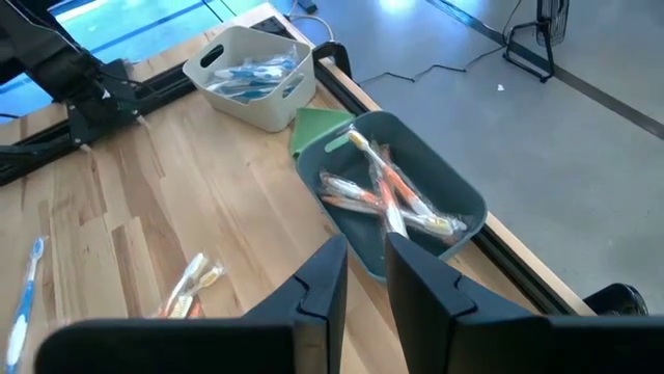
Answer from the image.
Before I do anything, I need to know how wide the white bin at pixel (247, 43) is.
Answer: 15.5 cm
Is the grey bin at pixel (452, 195) farther from the camera than the white bin at pixel (247, 43), or is it the other way around?
Answer: The white bin
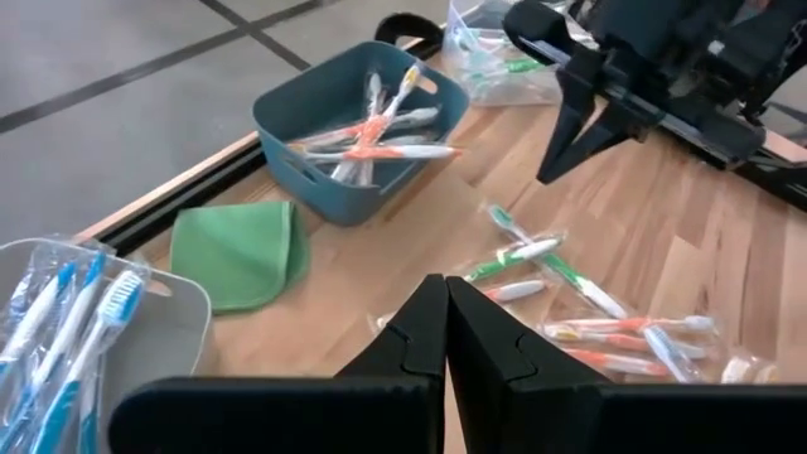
Before I do anything, I need to know how wide the green cloth is.
Answer: 11.4 cm
Is the grey bin at pixel (164, 348) farther from the camera than the blue-grey bin at pixel (315, 102), or is it the other way around?
Answer: The blue-grey bin
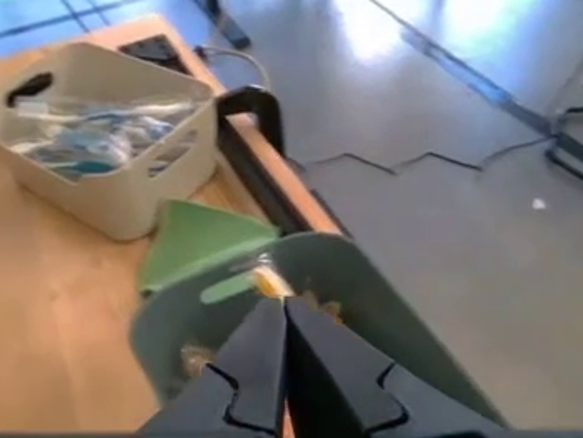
Is the grey bin at pixel (318, 258) farther from the camera than the white bin at pixel (112, 199), or is it the other way around?
Answer: The white bin
